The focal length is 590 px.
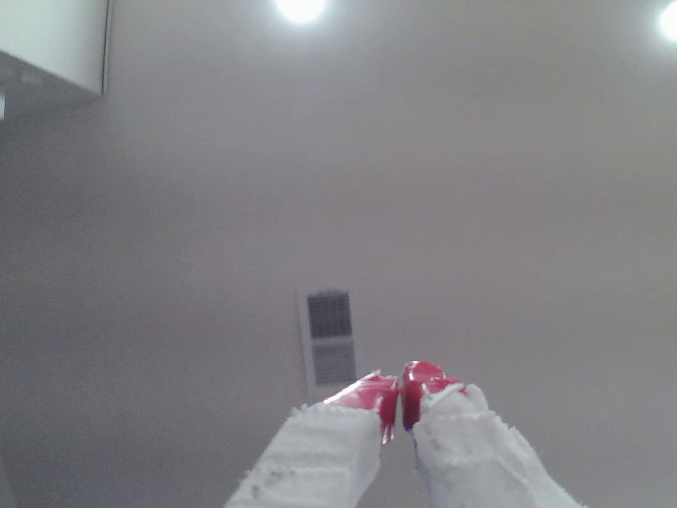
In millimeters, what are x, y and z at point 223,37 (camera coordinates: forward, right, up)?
(1501, -325, 611)

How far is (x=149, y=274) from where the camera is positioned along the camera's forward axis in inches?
62.39

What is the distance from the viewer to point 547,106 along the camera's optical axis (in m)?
1.422

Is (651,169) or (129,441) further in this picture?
(129,441)

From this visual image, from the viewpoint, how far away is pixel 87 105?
1568 millimetres

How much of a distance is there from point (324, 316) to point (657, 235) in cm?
96.7

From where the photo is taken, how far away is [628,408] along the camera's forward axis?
1453mm

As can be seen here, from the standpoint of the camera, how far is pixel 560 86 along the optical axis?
141.1cm

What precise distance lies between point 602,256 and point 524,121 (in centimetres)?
42.3

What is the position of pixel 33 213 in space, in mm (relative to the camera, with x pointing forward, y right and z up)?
(1619, -983, 136)

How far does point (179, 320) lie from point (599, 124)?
1.290 m

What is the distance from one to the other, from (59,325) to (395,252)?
106.6 cm

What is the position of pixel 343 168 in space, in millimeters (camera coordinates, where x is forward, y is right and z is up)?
(1500, 14, 222)

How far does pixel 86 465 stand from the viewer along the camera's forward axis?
65.48 inches

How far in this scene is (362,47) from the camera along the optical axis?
146.2 centimetres

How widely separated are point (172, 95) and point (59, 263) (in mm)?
627

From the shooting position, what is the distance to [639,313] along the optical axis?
1434 mm

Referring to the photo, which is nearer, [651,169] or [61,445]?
[651,169]

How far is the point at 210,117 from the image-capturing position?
1527 millimetres

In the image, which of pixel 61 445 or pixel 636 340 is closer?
pixel 636 340

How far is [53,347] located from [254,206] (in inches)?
32.45
